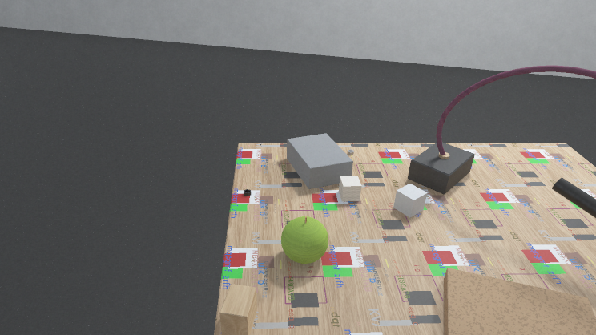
| greater camera distance (pixel (113, 278), the box @ (318, 160)) | pixel (113, 278) |
| greater camera distance (the cube @ (349, 188), the block @ (239, 312)) | the cube |
| greater camera distance (pixel (13, 285), pixel (311, 218)) | pixel (13, 285) |
| greater camera distance (pixel (404, 195), pixel (550, 293)) | pixel (404, 195) |
